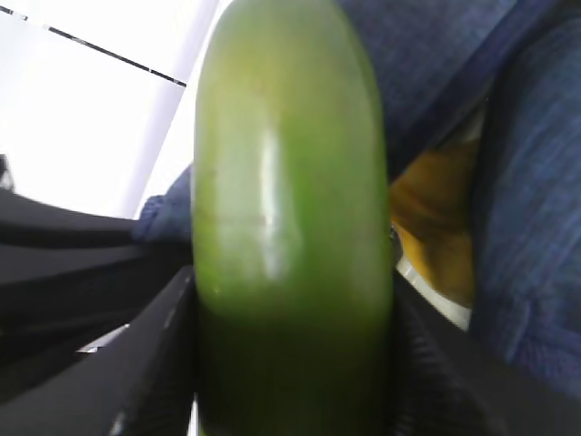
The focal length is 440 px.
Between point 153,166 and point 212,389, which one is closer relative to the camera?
point 212,389

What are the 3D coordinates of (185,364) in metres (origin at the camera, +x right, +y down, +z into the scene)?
(-0.022, 0.030, 0.094)

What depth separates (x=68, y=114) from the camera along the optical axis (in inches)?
21.03

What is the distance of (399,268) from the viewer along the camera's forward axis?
0.245 m

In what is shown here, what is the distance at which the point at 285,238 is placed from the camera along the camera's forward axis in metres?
0.084

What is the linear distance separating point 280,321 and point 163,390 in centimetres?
2.3

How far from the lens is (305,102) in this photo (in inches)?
3.29

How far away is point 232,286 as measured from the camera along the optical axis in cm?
8.8

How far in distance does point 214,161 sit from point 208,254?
0.75 inches

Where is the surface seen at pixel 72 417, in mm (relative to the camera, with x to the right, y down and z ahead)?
(-28, 26, 60)

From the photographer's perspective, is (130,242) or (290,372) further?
(130,242)

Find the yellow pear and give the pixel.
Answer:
[440,228]

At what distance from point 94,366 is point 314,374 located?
0.128 ft

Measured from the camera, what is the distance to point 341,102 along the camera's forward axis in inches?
3.38

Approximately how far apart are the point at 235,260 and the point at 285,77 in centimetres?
3.7

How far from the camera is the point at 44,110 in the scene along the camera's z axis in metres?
0.521

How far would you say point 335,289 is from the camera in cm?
8.5
